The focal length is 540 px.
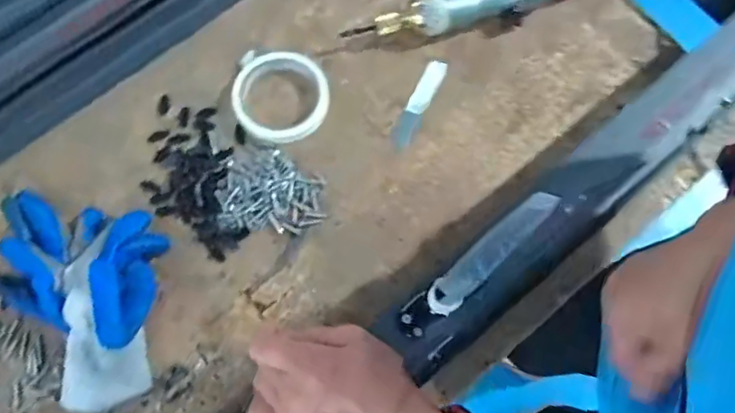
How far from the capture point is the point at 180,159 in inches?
21.66

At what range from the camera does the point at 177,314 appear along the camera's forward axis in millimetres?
512

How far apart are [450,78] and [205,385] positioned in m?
0.383

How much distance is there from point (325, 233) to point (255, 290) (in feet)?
0.279

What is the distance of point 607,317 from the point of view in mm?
377

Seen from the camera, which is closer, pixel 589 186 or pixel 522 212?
pixel 522 212

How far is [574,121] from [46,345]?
55.8cm

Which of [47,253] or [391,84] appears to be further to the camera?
[391,84]

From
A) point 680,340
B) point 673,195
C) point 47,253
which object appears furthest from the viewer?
point 673,195

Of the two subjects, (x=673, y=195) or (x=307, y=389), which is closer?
(x=307, y=389)

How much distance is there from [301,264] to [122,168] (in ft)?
0.683

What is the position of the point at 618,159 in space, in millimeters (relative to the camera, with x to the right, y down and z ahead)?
(223, -41, 481)

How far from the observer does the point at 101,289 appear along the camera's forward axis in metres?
0.452

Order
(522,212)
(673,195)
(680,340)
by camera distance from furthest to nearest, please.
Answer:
(673,195) → (522,212) → (680,340)

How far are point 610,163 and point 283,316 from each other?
1.073 feet

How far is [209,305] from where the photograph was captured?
0.513 meters

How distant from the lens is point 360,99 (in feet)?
1.884

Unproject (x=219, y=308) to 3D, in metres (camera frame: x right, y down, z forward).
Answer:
(-0.140, 0.096, 0.513)

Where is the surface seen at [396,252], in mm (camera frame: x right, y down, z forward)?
(28, 45, 530)

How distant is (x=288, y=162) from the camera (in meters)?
0.543

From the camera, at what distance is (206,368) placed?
496 millimetres

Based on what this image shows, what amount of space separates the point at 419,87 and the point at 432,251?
17.3 cm

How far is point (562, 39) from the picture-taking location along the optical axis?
0.586 metres
